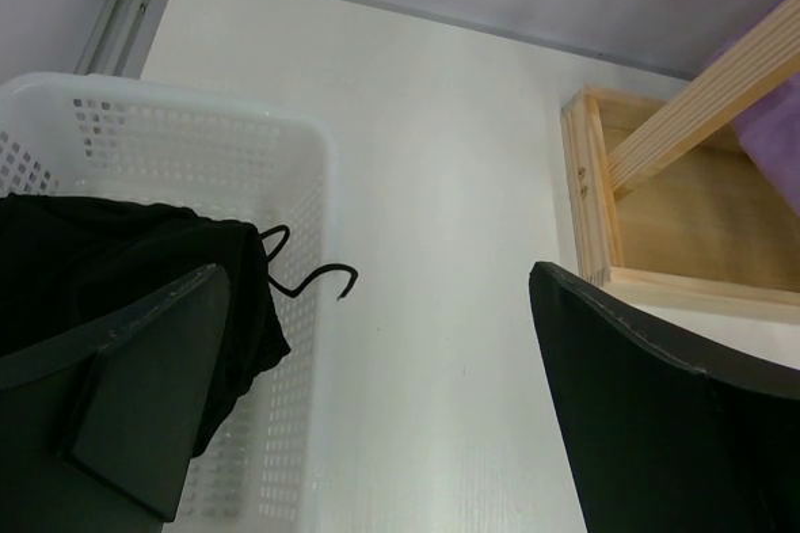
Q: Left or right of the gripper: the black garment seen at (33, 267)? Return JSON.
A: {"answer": "left"}
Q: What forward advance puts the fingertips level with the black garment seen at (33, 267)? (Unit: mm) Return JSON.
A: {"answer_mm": 100}
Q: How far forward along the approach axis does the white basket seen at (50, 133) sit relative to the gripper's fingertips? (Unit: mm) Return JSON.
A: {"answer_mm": 233}
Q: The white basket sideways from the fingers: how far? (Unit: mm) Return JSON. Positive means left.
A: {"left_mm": 262}
